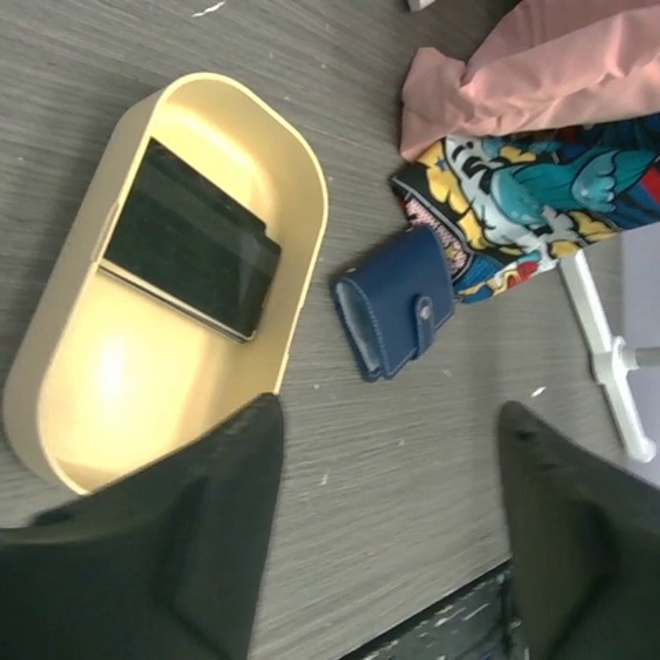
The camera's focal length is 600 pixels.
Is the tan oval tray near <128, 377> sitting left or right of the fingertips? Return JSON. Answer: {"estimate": "left"}
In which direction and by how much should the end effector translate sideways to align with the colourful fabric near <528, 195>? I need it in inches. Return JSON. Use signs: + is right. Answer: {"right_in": 4.2}
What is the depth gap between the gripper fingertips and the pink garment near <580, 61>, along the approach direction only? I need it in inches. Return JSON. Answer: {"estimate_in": 9.9}
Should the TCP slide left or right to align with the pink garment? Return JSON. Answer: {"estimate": "right"}
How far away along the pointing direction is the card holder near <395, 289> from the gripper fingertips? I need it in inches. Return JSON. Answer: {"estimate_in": 7.5}
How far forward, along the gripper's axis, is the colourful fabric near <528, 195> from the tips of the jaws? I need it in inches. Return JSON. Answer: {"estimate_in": 12.0}
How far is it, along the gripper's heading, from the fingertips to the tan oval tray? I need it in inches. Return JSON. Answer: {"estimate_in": 2.9}
